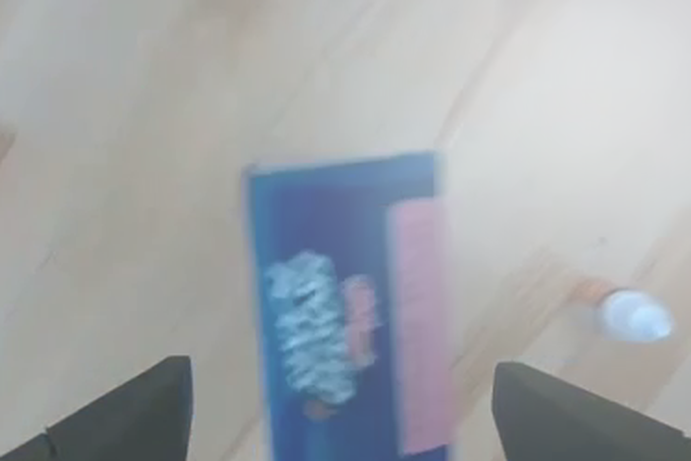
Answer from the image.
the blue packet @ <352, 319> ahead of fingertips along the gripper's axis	0.7 in
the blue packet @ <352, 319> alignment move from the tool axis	right 0.1 in; up 0.2 in
